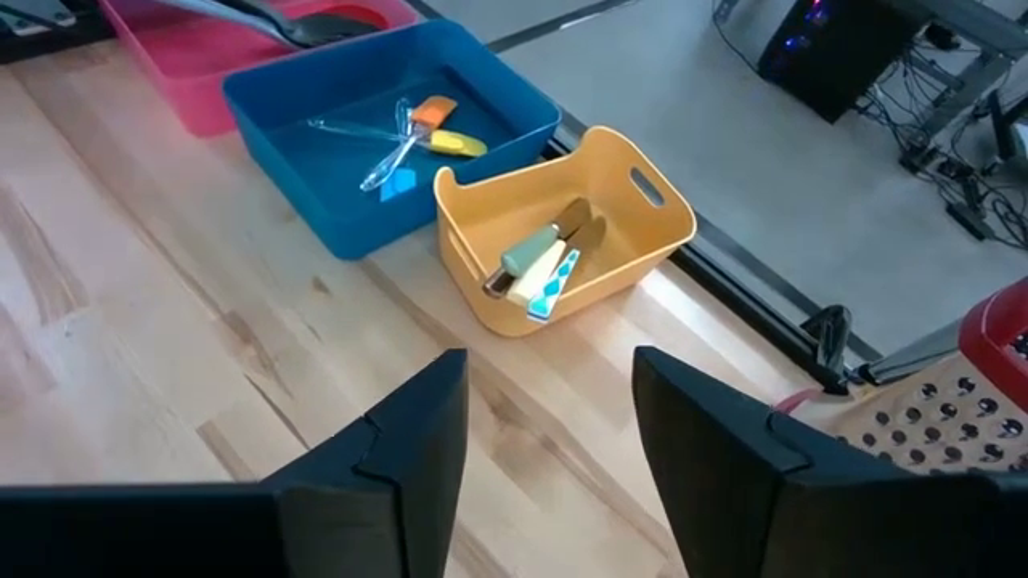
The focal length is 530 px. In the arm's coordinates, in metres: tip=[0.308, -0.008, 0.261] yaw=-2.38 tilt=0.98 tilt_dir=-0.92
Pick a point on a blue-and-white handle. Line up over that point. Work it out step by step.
Blue-and-white handle: at (543, 302)
Where the gripper would land: (459, 556)
Offset right in the picture ≈ 0.038 m
Offset up in the picture ≈ 0.136 m
Picture right, in the arm's axes = (cos(yaw), sin(yaw)) = (cos(-2.38), sin(-2.38)) = (-0.724, -0.690)
Picture up, in the arm's axes = (-sin(yaw), cos(yaw)) = (0.690, -0.724)
Move = offset right · picture right + offset up · picture up = 0.038 · (-0.724, -0.690) + 0.136 · (0.690, -0.724) = (0.066, -0.125) m
Goal = tip + move = (0.308, -0.008) + (0.066, -0.125) = (0.374, -0.133) m
Length of the move = √(0.066² + (-0.125)²) = 0.141 m
Lined up before the move (within 0.02 m)? 0.141 ≥ 0.02, so no
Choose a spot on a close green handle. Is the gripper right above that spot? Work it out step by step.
Close green handle: at (526, 251)
Where the gripper would land: (459, 556)
Offset right in the picture ≈ 0.029 m
Offset up in the picture ≈ 0.182 m
Picture right, in the arm's axes = (cos(yaw), sin(yaw)) = (cos(-2.38), sin(-2.38)) = (-0.724, -0.690)
Picture up, in the arm's axes = (-sin(yaw), cos(yaw)) = (0.690, -0.724)
Move = offset right · picture right + offset up · picture up = 0.029 · (-0.724, -0.690) + 0.182 · (0.690, -0.724) = (0.105, -0.152) m
Goal = tip + move = (0.308, -0.008) + (0.105, -0.152) = (0.413, -0.160) m
Length of the move = √(0.105² + (-0.152)²) = 0.185 m
Lined up (within 0.02 m)? 0.185 ≥ 0.02, so no
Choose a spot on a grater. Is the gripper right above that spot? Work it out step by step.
Grater: at (940, 423)
Where the gripper would land: (459, 556)
Offset right in the picture ≈ 0.252 m
Offset up in the picture ≈ 0.054 m
Picture right, in the arm's axes = (cos(yaw), sin(yaw)) = (cos(-2.38), sin(-2.38)) = (-0.724, -0.690)
Picture up, in the arm's axes = (-sin(yaw), cos(yaw)) = (0.690, -0.724)
Move = offset right · picture right + offset up · picture up = 0.252 · (-0.724, -0.690) + 0.054 · (0.690, -0.724) = (-0.145, -0.213) m
Goal = tip + move = (0.308, -0.008) + (-0.145, -0.213) = (0.163, -0.221) m
Length of the move = √((-0.145)² + (-0.213)²) = 0.258 m
Lined up (within 0.02 m)? 0.258 ≥ 0.02, so no
